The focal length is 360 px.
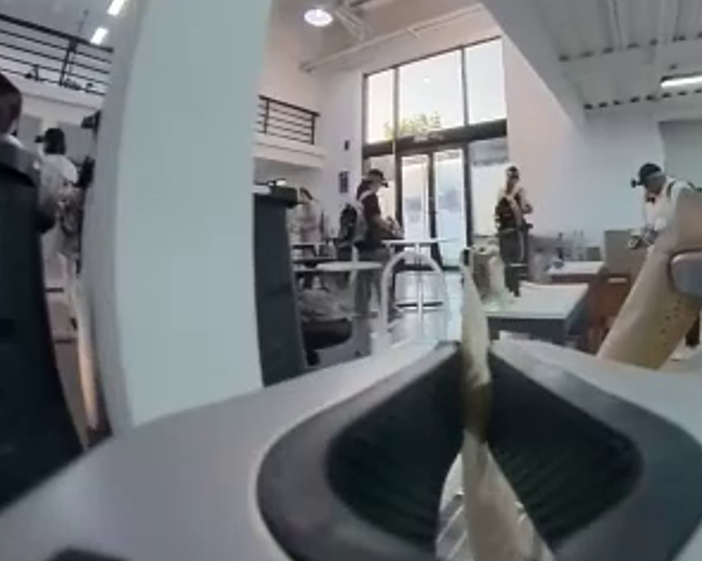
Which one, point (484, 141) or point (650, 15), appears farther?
point (484, 141)

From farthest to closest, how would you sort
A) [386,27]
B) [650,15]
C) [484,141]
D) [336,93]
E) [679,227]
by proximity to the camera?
1. [336,93]
2. [386,27]
3. [484,141]
4. [650,15]
5. [679,227]

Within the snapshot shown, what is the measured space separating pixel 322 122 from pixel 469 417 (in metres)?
6.984

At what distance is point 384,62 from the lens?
5.509 m

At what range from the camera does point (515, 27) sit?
1924mm

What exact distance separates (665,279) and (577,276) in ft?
9.271

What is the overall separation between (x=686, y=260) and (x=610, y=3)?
293.7 cm

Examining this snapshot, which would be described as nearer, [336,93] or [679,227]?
[679,227]

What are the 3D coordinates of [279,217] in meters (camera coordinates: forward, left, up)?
(1.154, 0.225, 0.189)

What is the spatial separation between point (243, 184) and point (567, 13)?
2.860m

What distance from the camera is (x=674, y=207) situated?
155 millimetres

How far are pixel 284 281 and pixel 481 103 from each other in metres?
4.732

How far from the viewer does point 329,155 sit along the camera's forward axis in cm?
647.0

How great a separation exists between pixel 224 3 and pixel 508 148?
493.1cm

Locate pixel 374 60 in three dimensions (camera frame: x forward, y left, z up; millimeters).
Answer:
(5582, -224, 3795)

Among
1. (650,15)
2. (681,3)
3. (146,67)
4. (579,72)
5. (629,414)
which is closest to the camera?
(629,414)

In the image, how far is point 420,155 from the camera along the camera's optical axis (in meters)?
5.380

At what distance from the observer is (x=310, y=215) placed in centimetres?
458.3

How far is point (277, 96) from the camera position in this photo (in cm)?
589.5

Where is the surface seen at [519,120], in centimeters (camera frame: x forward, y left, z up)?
(434.3, -233.6, 224.5)

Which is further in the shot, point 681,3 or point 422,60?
point 422,60

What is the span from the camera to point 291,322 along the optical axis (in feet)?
4.036

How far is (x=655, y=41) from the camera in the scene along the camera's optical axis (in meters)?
1.948
